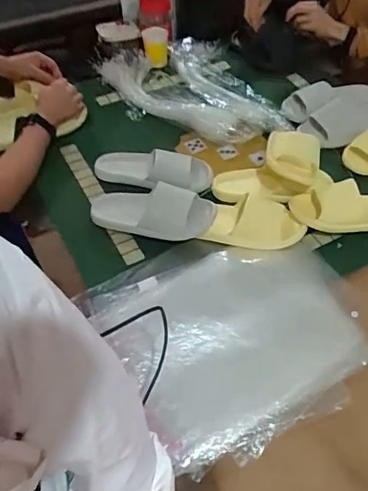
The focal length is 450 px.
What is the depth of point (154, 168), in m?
0.97
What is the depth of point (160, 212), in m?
0.86
